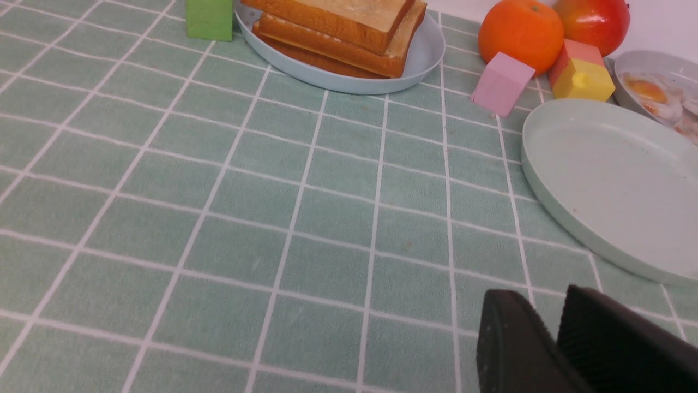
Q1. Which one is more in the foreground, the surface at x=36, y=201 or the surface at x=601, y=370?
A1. the surface at x=601, y=370

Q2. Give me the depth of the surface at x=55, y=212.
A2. approximately 25.6 cm

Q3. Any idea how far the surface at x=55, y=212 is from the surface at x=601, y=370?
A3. approximately 25.9 cm

